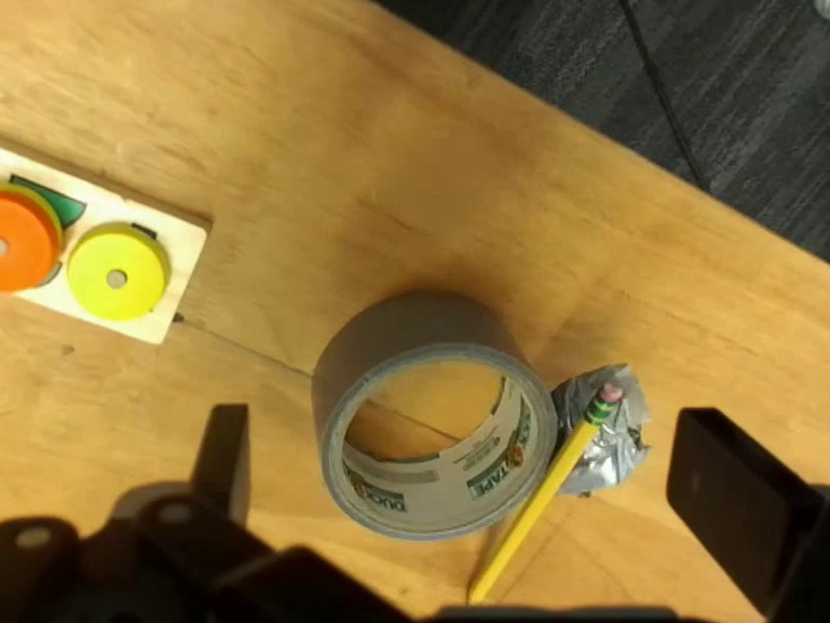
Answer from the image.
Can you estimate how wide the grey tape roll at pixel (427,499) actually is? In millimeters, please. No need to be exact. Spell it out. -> ninety millimetres
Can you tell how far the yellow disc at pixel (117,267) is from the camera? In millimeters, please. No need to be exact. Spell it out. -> two hundred ninety-three millimetres
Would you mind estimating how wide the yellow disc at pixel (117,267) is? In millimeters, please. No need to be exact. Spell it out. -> thirty-six millimetres
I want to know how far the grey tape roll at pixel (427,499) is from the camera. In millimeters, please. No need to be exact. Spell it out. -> three hundred forty-one millimetres
